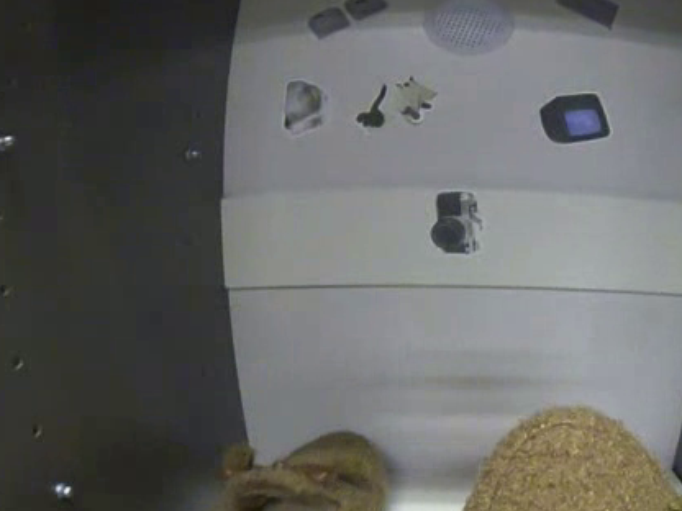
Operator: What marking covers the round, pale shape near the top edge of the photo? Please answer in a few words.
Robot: A grid of small dots
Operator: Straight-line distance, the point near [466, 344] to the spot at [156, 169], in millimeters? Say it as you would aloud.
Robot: two hundred forty millimetres
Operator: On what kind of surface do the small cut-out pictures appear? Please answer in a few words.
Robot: A pale, whitish-grey surface
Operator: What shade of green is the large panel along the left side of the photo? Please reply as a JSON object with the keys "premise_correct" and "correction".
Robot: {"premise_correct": false, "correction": "The large panel along the left side is not green; it is very dark, close to black."}
